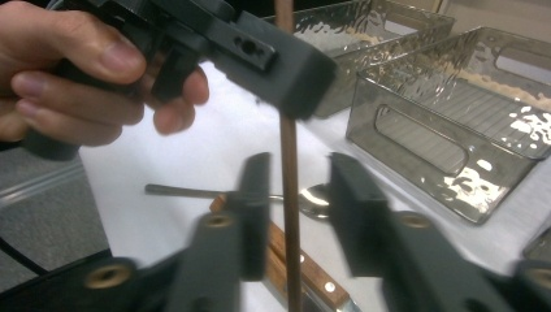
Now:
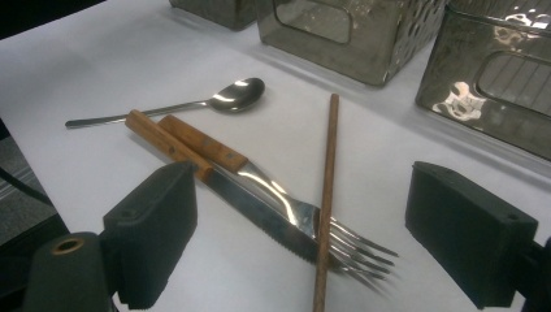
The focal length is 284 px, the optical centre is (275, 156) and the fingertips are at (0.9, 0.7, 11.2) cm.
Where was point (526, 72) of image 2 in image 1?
out of view
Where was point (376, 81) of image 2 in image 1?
[475, 218]
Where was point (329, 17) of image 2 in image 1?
[436, 145]
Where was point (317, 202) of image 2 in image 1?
out of view
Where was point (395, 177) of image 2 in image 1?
out of view
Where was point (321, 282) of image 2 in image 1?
out of view
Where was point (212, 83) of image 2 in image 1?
[299, 176]
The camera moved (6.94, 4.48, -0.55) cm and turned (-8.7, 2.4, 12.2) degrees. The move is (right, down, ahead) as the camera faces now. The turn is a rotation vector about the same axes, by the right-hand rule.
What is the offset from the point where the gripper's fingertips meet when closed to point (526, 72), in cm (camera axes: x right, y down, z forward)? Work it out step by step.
Same point in image 1: out of view, so can't triangulate
Depth ≈ 22.0 cm
Right of the camera ≈ 19.7 cm
Down from the camera ≈ -6.6 cm
Offset = (right, down, depth) - fingertips = (19.7, -6.6, 22.0) - (0.9, 0.7, 11.2) = (18.8, -7.3, 10.8) cm
Between the fingers? no
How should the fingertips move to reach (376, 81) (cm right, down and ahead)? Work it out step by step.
Same point in image 1: (475, 218)
Lens distortion: small
Corrected for the turn = (475, 218) rotated by (8.7, -2.4, -12.2) degrees = (460, 133)
Parallax in x = 460 - 376 = 84 px
Pixels from centre = 460 - 275 = 185 px
Depth = (focal length · move right - pixels from centre · move ahead) / parallax = (284 · 6.94 - 185 · (-0.55)) / 84 = (1970.96 - (-101.75)) / 84 = 2072.71 / 84 = 24.7 cm
Right of the camera = (x - centre x) · depth / focal length = (376 - 275) · 24.7 / 284 = 8.8 cm
Down from the camera = (y - centre y) · depth / focal length = (81 - 156) · 24.7 / 284 = -6.5 cm
Offset = (right, down, depth) - fingertips = (8.8, -6.5, 24.7) - (0.9, 0.7, 11.2) = (7.9, -7.2, 13.5) cm
Between the fingers? no
